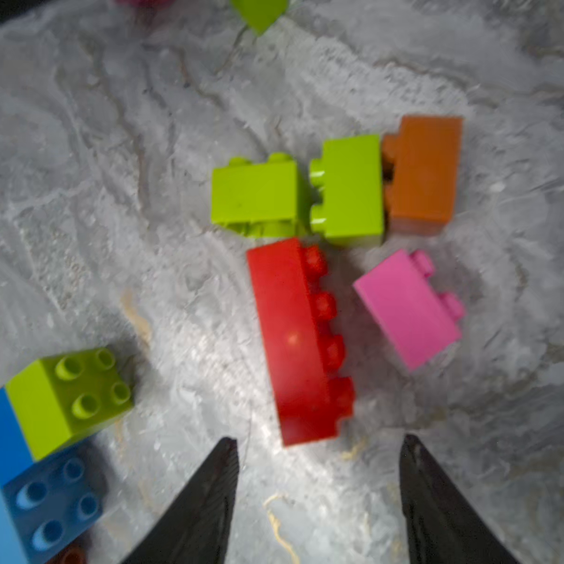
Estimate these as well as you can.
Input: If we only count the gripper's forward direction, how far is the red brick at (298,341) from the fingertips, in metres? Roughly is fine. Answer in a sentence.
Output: The red brick at (298,341) lies ahead of the gripper tips, along the gripper axis, by 0.02 metres.
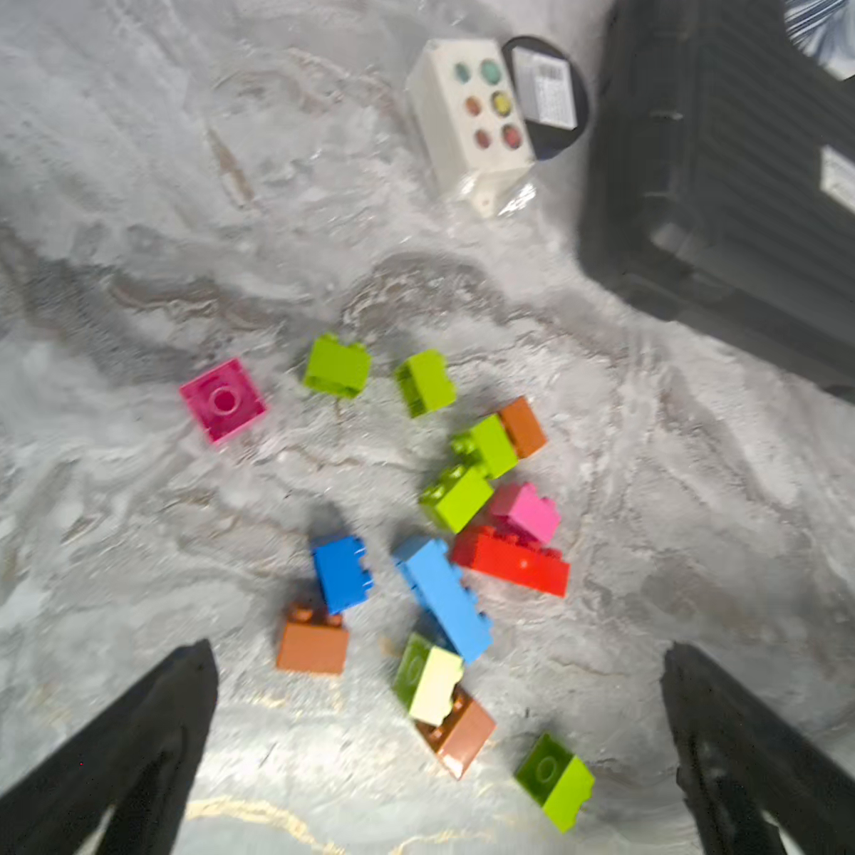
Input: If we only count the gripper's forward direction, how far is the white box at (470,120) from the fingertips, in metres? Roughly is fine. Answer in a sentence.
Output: The white box at (470,120) lies ahead of the gripper tips, along the gripper axis, by 0.29 metres.
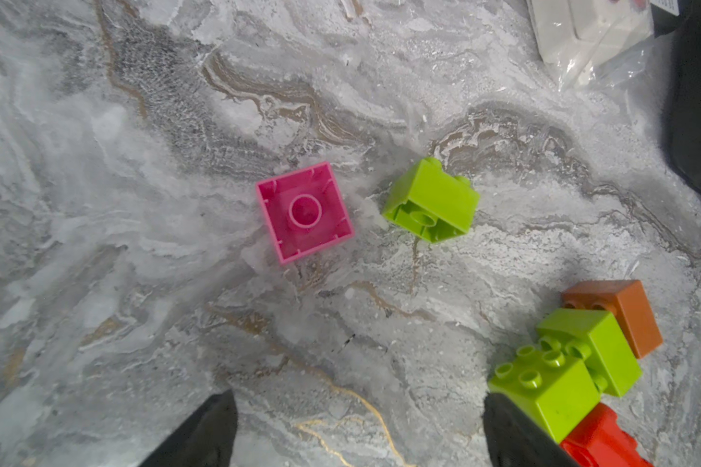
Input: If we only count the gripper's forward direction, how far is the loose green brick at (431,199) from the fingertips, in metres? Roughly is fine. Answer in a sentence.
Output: The loose green brick at (431,199) lies ahead of the gripper tips, along the gripper axis, by 0.07 metres.
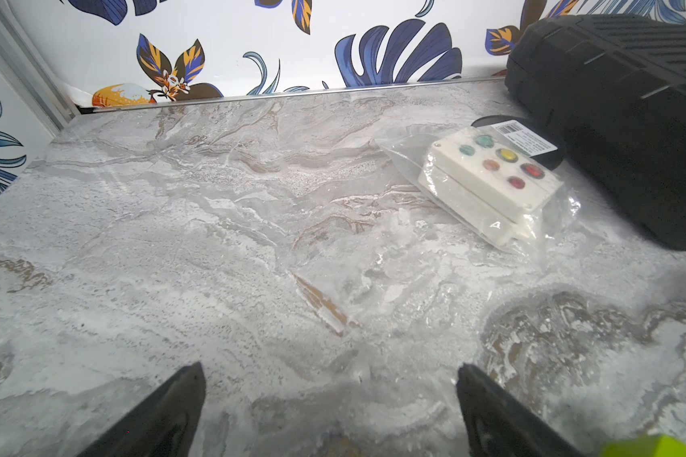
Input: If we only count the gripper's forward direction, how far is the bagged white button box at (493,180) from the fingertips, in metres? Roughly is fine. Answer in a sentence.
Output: The bagged white button box at (493,180) lies ahead of the gripper tips, along the gripper axis, by 0.12 metres.
